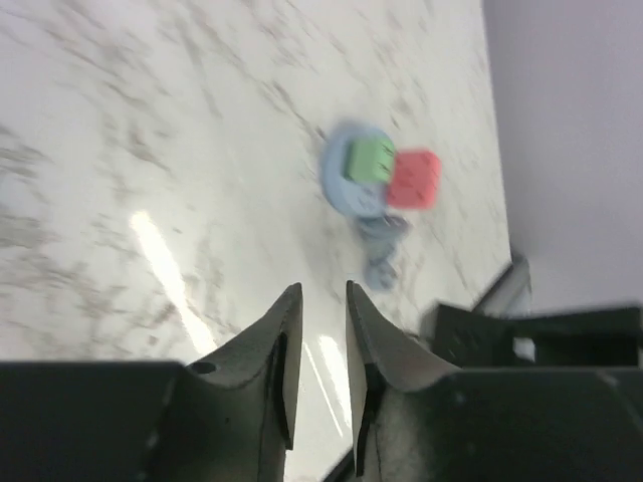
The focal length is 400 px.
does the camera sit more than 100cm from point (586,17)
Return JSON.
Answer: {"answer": false}
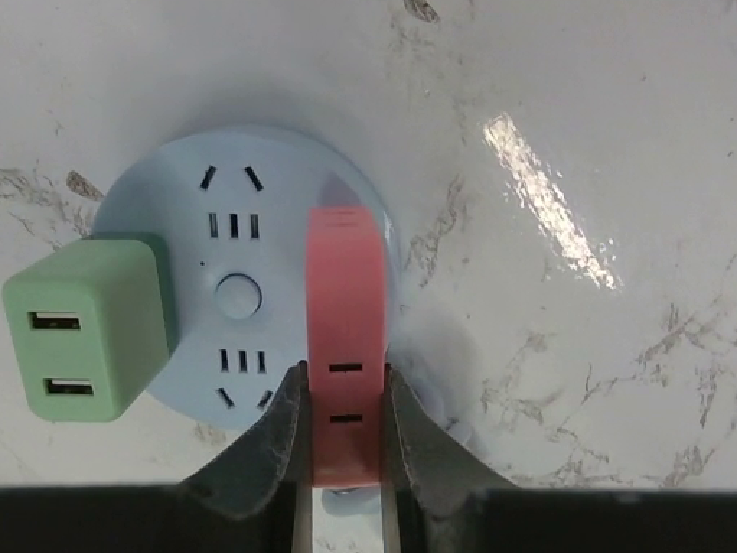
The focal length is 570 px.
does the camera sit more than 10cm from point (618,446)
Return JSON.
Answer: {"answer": true}
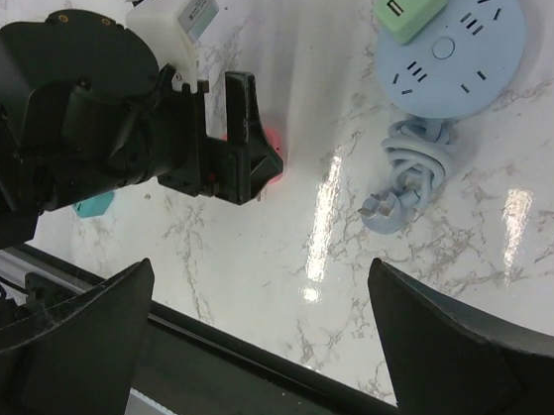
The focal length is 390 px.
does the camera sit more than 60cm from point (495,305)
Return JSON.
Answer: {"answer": false}
